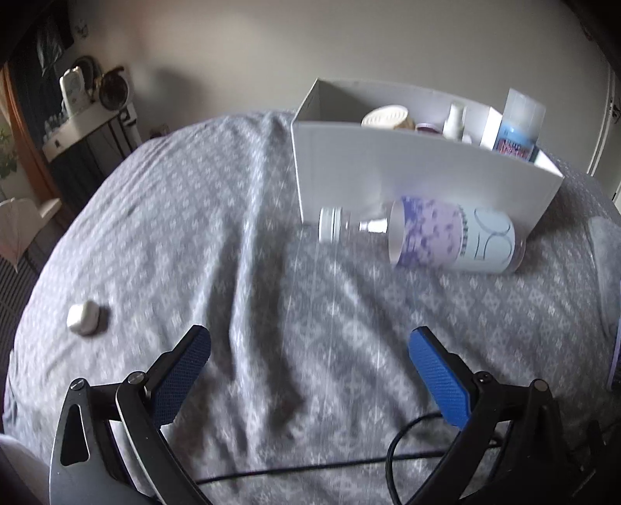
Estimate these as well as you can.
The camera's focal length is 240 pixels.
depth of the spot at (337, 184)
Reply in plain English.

Seen from the camera, the spot at (337, 184) lies at a depth of 188 millimeters.

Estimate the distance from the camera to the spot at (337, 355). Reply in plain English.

The scene depth at the spot at (337, 355) is 170 millimeters.

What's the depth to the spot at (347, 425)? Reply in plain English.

The spot at (347, 425) has a depth from the camera of 138 millimeters.

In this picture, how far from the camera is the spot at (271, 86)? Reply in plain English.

In this image, the depth of the spot at (271, 86) is roughly 882 millimeters.

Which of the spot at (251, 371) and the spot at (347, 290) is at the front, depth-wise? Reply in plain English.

Between the spot at (251, 371) and the spot at (347, 290), the one more in the foreground is the spot at (251, 371).

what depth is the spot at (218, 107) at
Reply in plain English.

The distance between the lens and the spot at (218, 107) is 974 millimeters.

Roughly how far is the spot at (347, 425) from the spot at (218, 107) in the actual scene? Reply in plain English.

The segment joining the spot at (347, 425) and the spot at (218, 107) has a length of 1308 millimeters.

